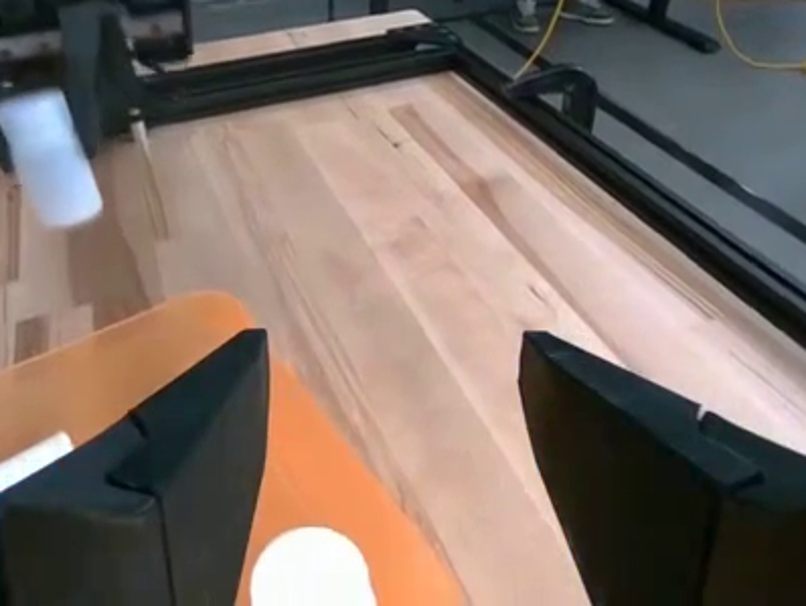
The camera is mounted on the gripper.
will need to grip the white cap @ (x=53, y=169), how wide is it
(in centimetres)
3.1 centimetres

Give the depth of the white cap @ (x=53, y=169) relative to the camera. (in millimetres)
308 millimetres

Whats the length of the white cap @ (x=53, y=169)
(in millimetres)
64 millimetres

